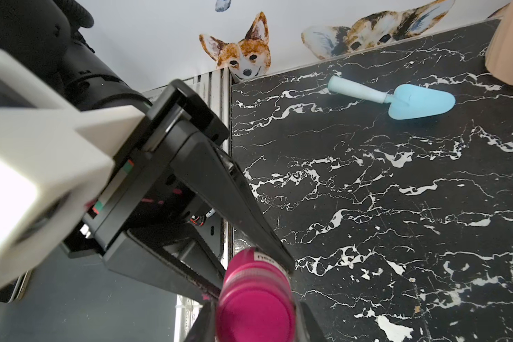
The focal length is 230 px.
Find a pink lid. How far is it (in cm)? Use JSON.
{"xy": [257, 310], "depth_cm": 8.5}
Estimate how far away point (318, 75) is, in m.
0.472
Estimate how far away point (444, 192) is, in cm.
34.2
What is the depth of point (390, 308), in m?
0.310
